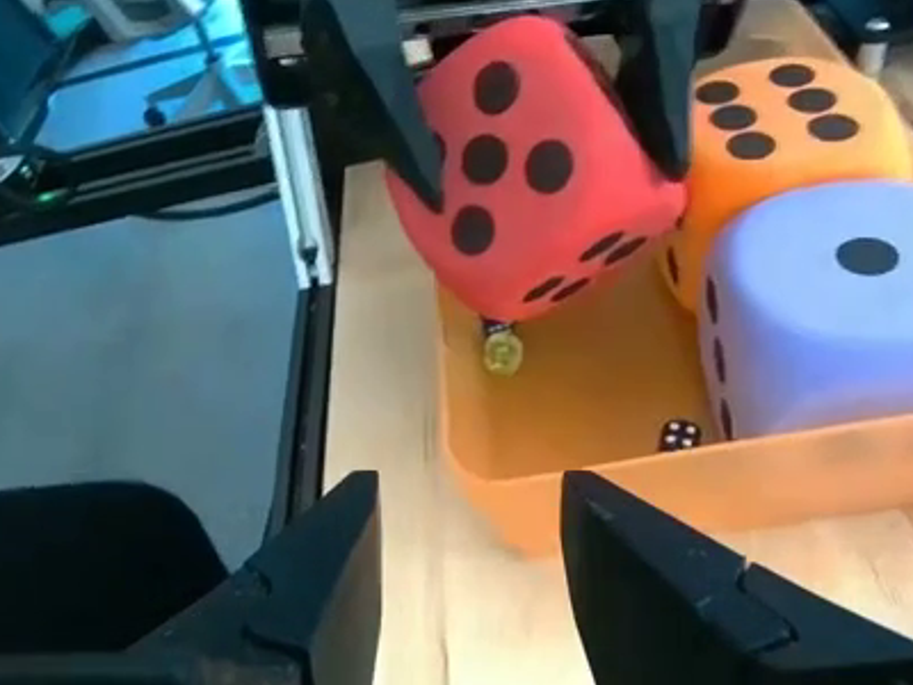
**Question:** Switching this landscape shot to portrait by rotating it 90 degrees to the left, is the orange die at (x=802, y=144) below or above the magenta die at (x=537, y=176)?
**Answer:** above

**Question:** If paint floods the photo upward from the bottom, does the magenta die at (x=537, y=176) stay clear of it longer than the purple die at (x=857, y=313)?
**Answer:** yes

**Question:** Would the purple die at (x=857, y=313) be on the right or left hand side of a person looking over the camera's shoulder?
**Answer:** right

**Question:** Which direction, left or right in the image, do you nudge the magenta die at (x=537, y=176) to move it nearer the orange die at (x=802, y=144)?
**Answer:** right

